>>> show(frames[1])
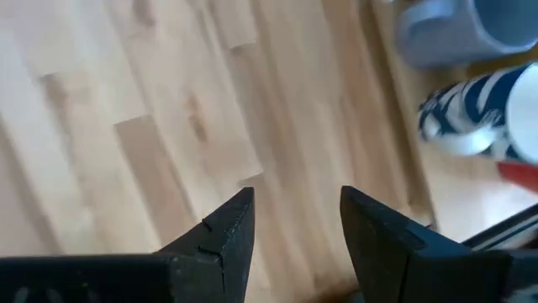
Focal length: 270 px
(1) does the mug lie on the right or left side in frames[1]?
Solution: Right.
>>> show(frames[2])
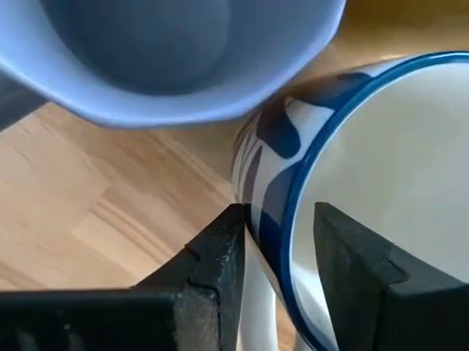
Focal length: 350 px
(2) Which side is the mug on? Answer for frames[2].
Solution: Left.
